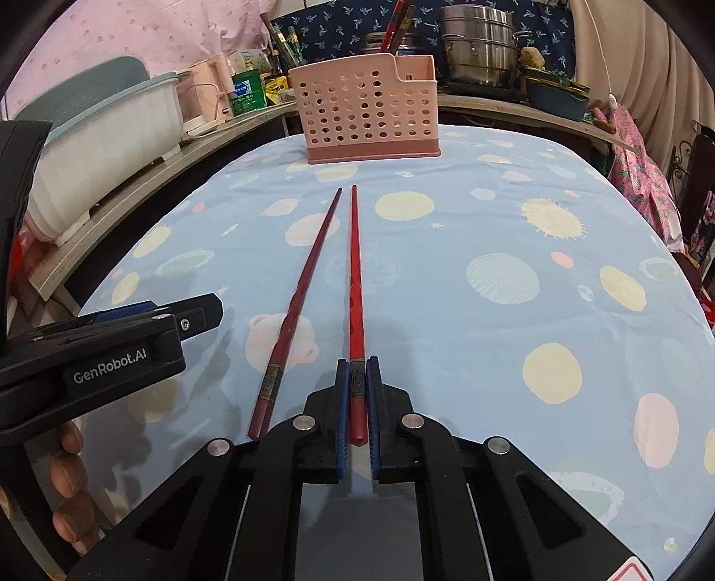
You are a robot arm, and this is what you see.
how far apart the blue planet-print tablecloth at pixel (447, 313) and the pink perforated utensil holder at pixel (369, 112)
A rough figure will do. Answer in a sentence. The 3D distance between the blue planet-print tablecloth at pixel (447, 313) and the pink perforated utensil holder at pixel (369, 112) comes to 11 inches.
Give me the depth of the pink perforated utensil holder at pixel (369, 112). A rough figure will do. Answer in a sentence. The pink perforated utensil holder at pixel (369, 112) is at a depth of 11 inches.
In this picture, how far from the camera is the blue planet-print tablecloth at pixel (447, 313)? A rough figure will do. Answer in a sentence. The depth of the blue planet-print tablecloth at pixel (447, 313) is 6 inches.
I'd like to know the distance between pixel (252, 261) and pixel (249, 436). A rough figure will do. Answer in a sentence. The actual distance between pixel (252, 261) and pixel (249, 436) is close to 5 inches.
